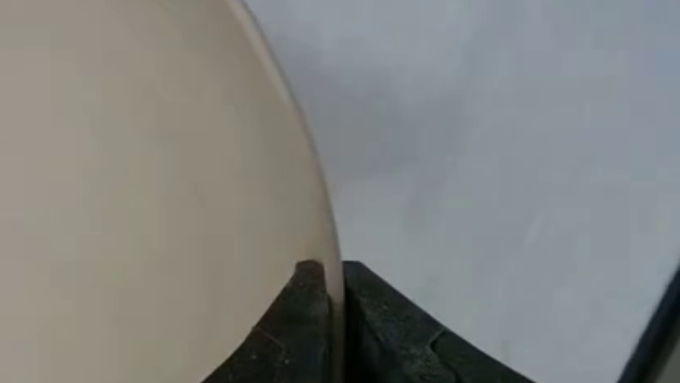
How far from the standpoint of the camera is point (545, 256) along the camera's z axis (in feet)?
0.979

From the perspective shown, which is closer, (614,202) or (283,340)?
(283,340)

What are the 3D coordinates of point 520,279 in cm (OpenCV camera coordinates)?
(9.8, 4.8, 30.2)

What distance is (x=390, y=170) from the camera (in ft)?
0.949

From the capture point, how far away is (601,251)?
0.297m

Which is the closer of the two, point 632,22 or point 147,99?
point 147,99

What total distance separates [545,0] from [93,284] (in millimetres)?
242

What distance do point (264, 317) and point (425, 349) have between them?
23mm

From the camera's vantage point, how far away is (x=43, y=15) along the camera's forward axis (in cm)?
12.2

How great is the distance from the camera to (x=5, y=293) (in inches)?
5.73

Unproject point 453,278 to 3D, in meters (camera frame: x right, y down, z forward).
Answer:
(0.061, 0.048, 0.302)

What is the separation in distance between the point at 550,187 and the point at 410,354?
24.4cm

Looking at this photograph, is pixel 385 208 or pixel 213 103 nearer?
pixel 213 103

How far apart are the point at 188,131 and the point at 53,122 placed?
1.58 inches

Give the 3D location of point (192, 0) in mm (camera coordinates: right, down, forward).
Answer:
(-31, -39, 108)

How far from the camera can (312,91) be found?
282 mm

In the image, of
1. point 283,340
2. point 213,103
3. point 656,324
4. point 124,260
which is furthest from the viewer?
point 656,324

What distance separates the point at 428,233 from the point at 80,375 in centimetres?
19.7

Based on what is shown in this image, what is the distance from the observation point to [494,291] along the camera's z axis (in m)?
0.304

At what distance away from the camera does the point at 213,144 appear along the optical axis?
0.119 meters

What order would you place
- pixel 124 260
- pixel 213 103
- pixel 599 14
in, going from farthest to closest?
pixel 599 14, pixel 124 260, pixel 213 103

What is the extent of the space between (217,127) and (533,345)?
0.841 feet

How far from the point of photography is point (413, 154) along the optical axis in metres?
0.287
